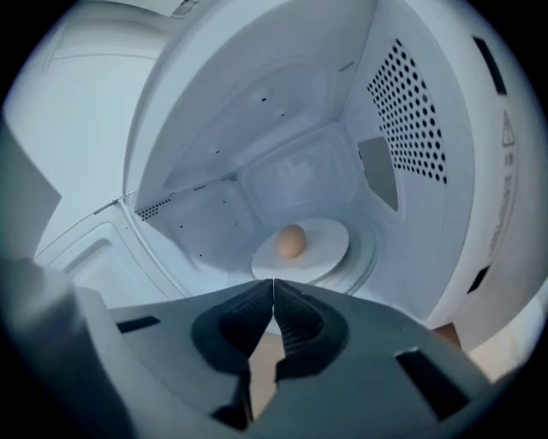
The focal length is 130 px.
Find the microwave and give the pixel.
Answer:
(256, 129)

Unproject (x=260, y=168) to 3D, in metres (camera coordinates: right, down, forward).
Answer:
(-0.032, -0.121, 0.303)

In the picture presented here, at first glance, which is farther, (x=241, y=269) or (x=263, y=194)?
(x=263, y=194)

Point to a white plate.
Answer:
(330, 248)

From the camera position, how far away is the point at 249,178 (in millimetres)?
327

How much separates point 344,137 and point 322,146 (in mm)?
47

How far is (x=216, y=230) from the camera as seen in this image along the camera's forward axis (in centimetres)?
25.6

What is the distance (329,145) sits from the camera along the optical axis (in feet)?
0.746

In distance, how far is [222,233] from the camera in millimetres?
268

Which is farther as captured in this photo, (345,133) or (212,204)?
(212,204)

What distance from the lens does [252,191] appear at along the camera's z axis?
1.124ft

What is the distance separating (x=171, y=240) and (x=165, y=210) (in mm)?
48

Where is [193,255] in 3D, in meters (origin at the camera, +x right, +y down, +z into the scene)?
(-0.136, 0.063, 0.194)

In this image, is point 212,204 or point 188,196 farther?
point 212,204

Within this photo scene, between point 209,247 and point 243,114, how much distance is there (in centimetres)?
22.2

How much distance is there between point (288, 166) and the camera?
279 millimetres

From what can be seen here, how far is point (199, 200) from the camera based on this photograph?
0.236 meters

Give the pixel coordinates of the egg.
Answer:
(291, 240)

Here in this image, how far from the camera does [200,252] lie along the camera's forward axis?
0.687 feet

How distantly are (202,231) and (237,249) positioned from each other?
0.092 meters
